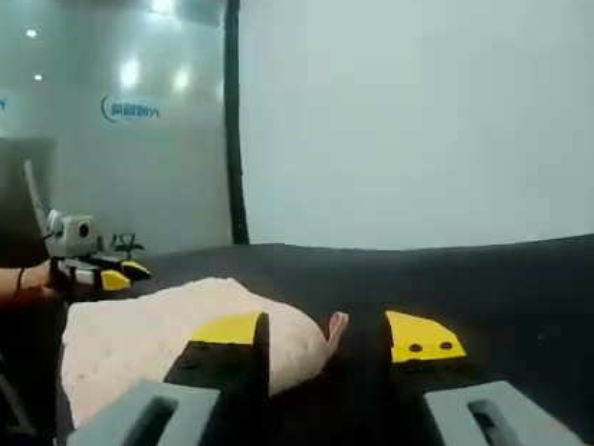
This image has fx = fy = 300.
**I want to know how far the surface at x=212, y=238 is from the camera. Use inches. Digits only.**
49.1

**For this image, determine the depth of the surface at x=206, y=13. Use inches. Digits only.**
44.4

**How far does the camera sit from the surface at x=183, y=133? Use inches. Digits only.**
44.6

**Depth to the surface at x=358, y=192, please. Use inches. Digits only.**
32.1

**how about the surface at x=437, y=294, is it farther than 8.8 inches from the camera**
yes

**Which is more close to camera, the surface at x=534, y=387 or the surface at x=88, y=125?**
surface at x=534, y=387

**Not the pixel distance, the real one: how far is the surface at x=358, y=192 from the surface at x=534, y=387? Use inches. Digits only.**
28.4

